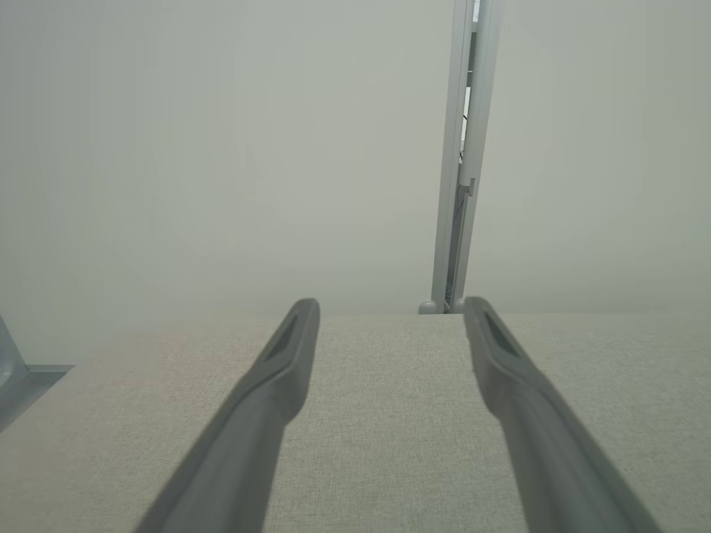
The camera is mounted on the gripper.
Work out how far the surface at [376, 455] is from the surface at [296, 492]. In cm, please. 6.3 centimetres
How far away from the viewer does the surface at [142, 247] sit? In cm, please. 78.5 centimetres
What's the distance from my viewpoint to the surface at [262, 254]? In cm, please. 77.2 centimetres
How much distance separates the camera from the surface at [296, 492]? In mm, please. 255 millimetres
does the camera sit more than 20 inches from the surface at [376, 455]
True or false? False
